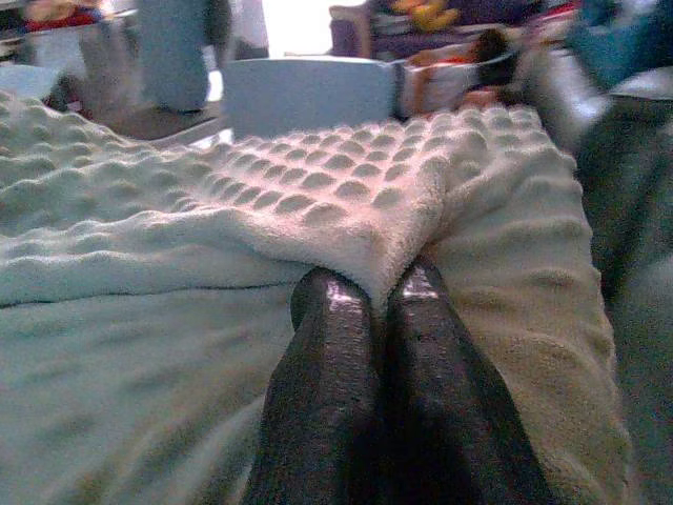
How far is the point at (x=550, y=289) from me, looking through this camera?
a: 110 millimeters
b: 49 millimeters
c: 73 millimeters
a

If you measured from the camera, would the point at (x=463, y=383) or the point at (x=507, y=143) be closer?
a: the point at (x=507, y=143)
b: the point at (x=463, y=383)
b

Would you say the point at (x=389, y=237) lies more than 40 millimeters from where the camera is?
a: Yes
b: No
a

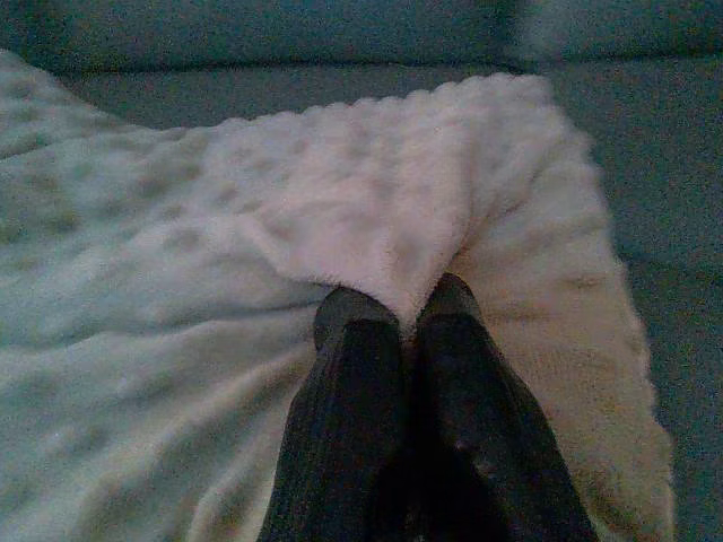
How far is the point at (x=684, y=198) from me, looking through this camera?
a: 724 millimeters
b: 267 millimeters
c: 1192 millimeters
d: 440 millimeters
b

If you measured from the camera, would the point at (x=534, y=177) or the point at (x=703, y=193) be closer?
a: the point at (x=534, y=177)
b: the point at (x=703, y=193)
a

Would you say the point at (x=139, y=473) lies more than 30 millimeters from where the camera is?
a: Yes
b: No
a

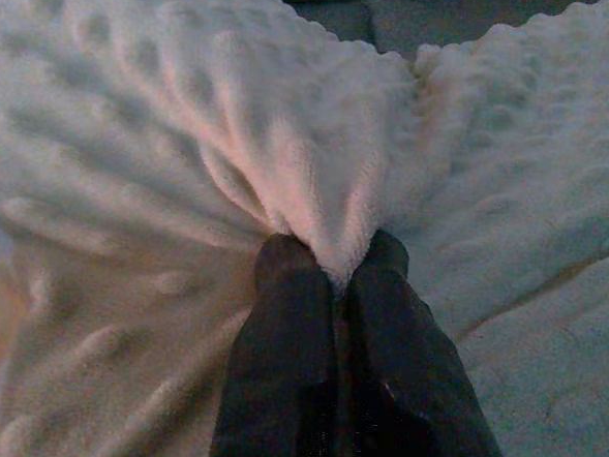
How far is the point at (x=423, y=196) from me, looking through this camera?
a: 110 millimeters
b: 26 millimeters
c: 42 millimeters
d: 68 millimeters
a

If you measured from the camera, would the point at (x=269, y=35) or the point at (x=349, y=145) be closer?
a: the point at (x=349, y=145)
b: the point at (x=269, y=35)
a

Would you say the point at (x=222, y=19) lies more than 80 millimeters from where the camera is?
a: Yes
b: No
a

